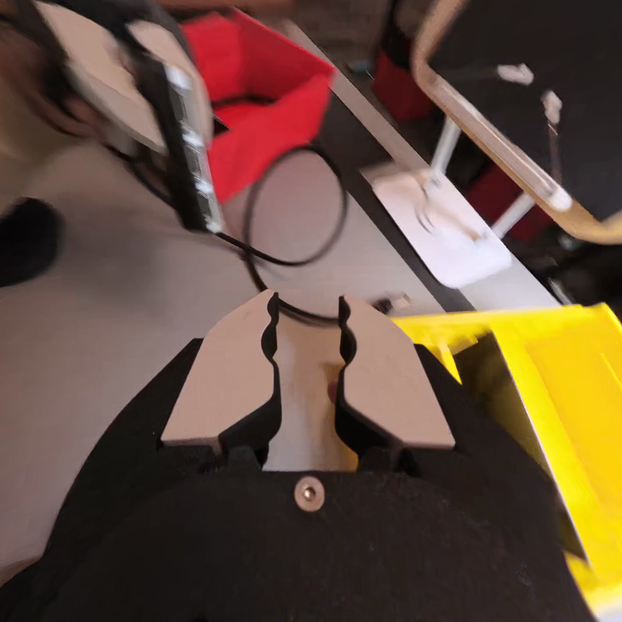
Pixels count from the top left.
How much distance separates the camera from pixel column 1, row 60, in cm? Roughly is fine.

about 19 centimetres

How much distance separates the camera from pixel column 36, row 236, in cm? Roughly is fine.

about 31 centimetres

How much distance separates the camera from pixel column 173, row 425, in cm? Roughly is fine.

about 6 centimetres

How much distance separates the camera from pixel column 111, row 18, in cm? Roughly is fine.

about 17 centimetres

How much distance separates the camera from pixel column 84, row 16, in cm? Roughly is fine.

about 16 centimetres

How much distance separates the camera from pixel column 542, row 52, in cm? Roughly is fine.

about 26 centimetres

